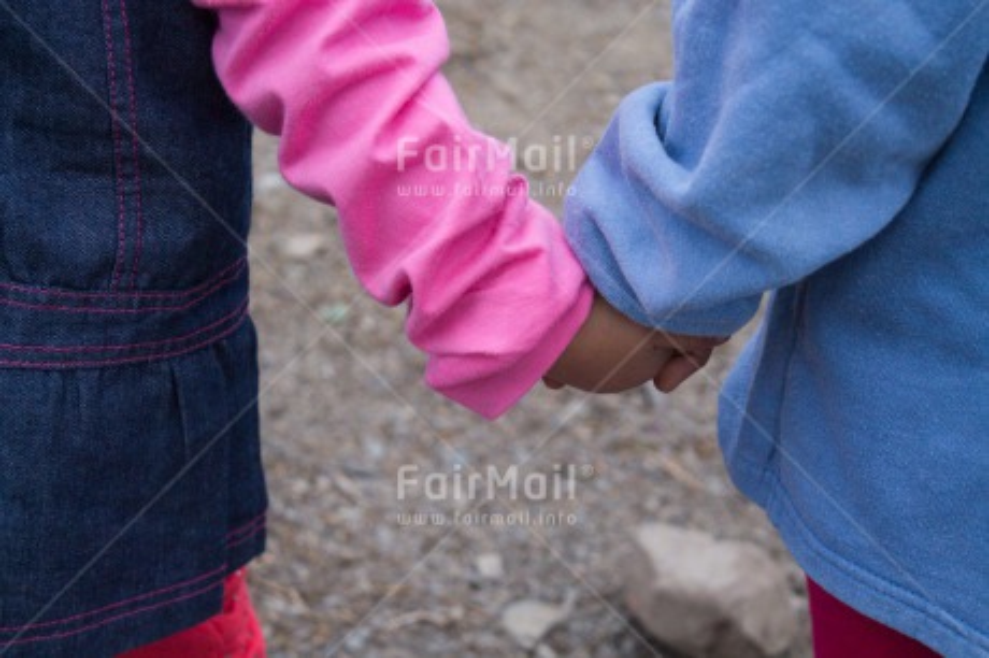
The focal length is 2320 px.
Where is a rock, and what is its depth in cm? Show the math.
Pixel: (532, 620)
Edges: (502, 624), (570, 607)
Size in pixels = √((570 − 502)² + (624 − 607)²) = 70 px
True size ≈ 5.5 cm
Depth = focal length × true size ÷ size in pixels = 2320 × 5.5 ÷ 70 = 182.3 cm
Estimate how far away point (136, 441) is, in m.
1.299
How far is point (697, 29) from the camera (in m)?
1.195
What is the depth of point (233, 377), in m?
1.361
